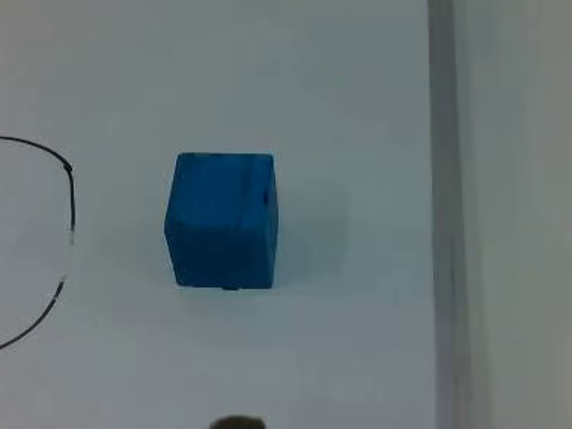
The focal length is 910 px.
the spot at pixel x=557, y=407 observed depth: 0.42 meters
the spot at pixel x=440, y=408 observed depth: 0.42 meters
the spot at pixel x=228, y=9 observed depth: 0.62 meters
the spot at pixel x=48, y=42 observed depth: 0.61 meters
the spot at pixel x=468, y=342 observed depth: 0.44 meters
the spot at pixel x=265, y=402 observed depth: 0.43 meters
